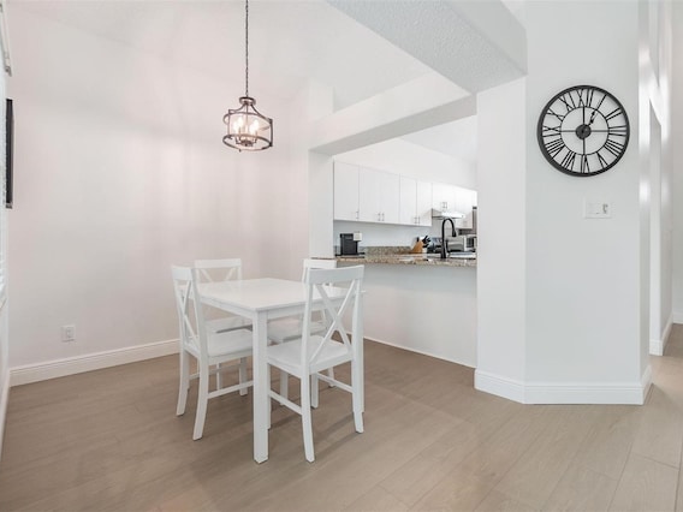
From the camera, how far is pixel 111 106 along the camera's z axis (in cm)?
314

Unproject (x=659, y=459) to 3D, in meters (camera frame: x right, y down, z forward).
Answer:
(1.55, 0.99, 1.66)

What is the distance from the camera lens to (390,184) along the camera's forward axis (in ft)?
16.7

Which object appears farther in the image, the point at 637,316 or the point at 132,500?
the point at 637,316

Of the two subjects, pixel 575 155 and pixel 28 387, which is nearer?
pixel 575 155

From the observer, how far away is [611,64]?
218 centimetres

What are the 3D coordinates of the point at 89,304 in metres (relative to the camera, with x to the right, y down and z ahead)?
(-2.12, 0.41, 3.10)

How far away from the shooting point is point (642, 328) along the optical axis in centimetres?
227

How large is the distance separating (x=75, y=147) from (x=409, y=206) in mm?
4053

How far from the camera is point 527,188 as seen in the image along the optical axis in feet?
7.46

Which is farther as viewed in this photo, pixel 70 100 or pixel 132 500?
pixel 70 100

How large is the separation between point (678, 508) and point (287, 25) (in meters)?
4.18

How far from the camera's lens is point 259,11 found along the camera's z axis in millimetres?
3143

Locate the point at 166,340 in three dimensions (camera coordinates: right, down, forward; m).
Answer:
(-1.67, 0.81, 3.48)

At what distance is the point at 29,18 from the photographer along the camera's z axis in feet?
9.13

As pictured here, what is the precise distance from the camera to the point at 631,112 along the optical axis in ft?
7.08

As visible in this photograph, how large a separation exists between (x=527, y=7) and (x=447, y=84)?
650 millimetres

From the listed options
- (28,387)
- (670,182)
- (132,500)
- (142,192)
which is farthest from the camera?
(670,182)

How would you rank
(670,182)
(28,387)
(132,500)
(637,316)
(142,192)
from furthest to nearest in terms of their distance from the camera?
(670,182) > (142,192) > (28,387) > (637,316) > (132,500)

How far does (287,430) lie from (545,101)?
2.60 metres

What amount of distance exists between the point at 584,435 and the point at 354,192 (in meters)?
3.44

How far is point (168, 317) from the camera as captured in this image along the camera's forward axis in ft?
11.5

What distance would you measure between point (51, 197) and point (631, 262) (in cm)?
419
